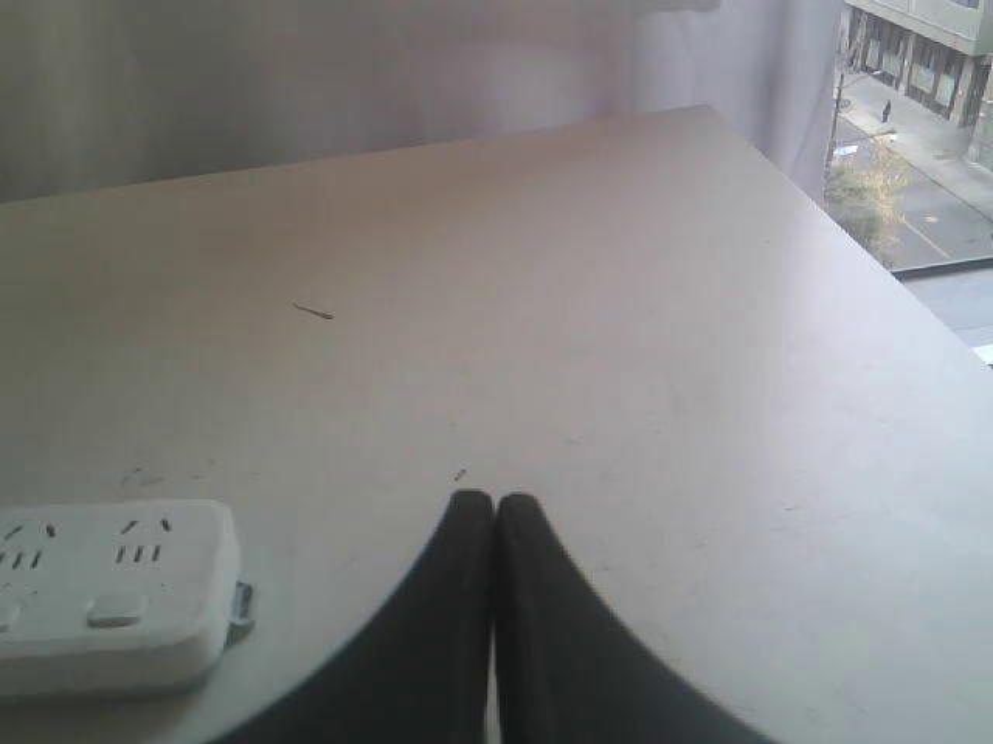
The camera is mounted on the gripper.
[request] In the direction the gripper is pointing, how far off is the power strip @ x=118, y=592?
(A) 9.1 inches
(B) 5.2 inches
[reply] B
[request] Looking at the gripper, is the power strip @ x=118, y=592 off to its left or its right?
(A) right
(B) left
[reply] B
